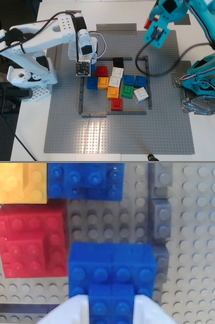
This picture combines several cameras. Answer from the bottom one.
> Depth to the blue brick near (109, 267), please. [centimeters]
11.9 centimeters or so.
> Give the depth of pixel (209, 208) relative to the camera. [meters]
I'd say 0.158 meters.
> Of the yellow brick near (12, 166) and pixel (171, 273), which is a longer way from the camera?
Pixel (171, 273) is the more distant one.
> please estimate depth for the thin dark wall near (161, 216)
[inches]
Its depth is about 5.4 inches.
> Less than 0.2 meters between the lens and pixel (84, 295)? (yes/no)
yes
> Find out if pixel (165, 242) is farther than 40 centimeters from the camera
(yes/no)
no
